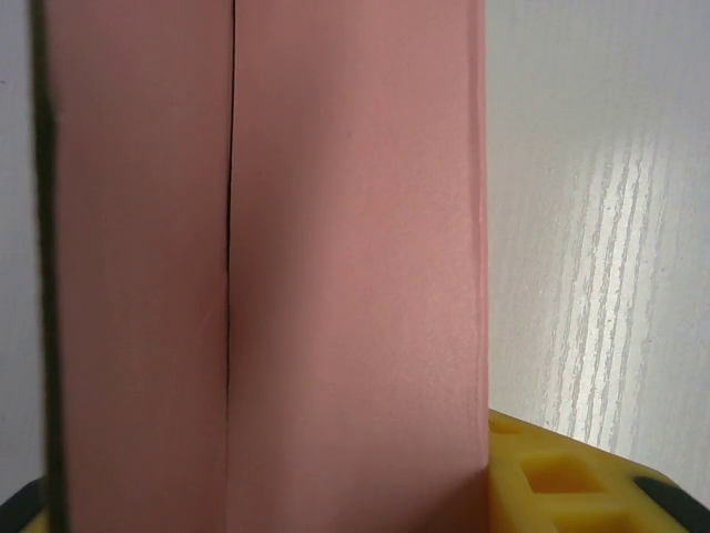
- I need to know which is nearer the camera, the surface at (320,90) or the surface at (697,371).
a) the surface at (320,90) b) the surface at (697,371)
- a)
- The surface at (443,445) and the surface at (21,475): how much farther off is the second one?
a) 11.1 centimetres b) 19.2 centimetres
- a)
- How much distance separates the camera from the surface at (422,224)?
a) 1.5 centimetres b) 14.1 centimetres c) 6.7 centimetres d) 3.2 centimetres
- c)
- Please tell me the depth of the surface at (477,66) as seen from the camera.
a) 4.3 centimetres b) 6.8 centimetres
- b)
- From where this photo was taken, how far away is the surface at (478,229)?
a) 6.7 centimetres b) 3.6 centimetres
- a)
